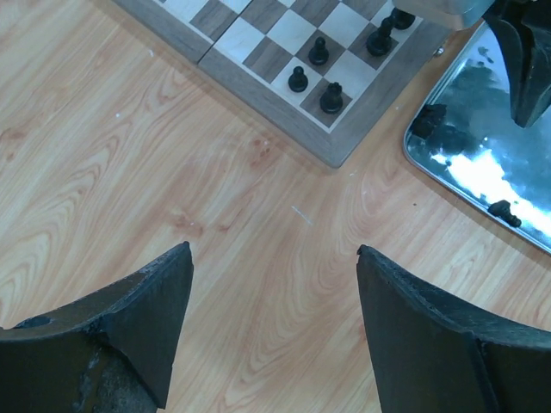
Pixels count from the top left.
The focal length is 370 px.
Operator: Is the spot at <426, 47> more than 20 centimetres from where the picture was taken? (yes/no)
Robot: Yes.
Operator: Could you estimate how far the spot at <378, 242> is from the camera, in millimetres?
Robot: Somewhere near 302 millimetres.
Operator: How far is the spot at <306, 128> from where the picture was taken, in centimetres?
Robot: 29.3 centimetres from the camera.
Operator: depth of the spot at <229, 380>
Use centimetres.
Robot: I'd estimate 29.3 centimetres.
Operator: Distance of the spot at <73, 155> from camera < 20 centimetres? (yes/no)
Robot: No.
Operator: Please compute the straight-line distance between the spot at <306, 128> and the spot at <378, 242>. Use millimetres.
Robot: Best guess: 108 millimetres.
